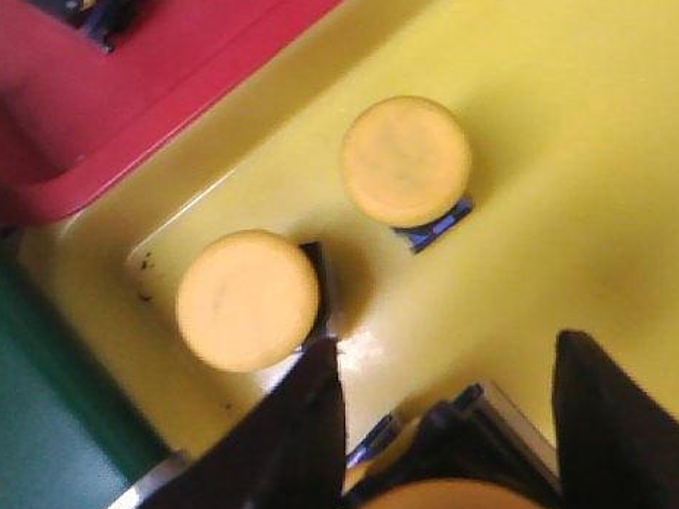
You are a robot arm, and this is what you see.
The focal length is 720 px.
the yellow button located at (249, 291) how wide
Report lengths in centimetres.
I'd put it at 3.8 cm.
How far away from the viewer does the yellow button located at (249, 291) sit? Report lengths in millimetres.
I'd estimate 198 mm.
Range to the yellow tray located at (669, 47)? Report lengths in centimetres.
The camera is 28.6 cm from the yellow tray located at (669, 47).
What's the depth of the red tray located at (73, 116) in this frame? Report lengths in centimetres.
About 28.2 cm.
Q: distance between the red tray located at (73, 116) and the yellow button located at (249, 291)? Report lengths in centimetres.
Just about 13.6 cm.
